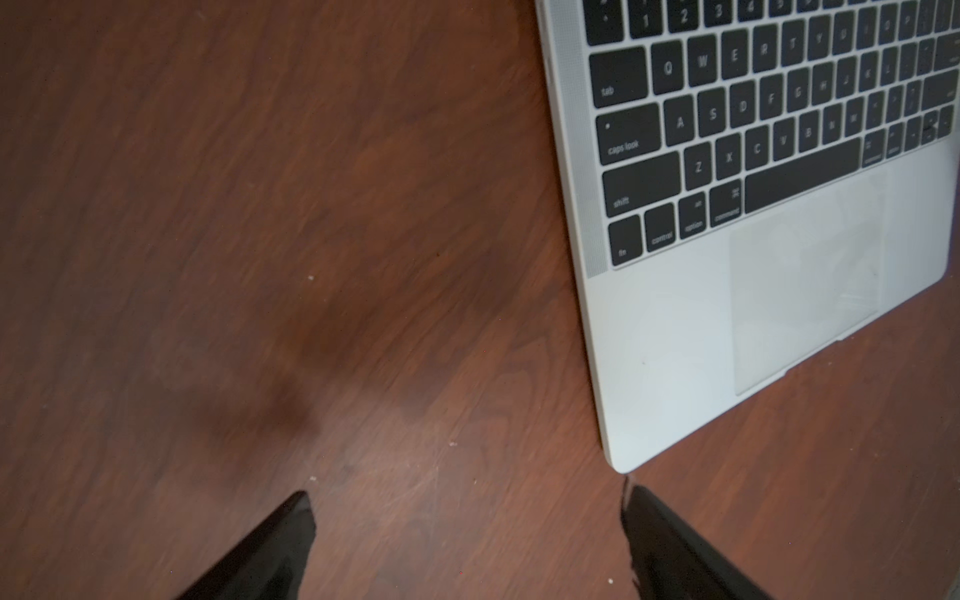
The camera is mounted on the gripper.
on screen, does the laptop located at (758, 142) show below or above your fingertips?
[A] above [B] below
[A]
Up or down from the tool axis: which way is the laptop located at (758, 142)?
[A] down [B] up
[B]
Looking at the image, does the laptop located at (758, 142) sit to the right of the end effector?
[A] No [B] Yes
[B]
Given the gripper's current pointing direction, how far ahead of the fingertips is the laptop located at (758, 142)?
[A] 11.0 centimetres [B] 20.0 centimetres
[A]
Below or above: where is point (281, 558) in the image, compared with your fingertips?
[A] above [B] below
[B]
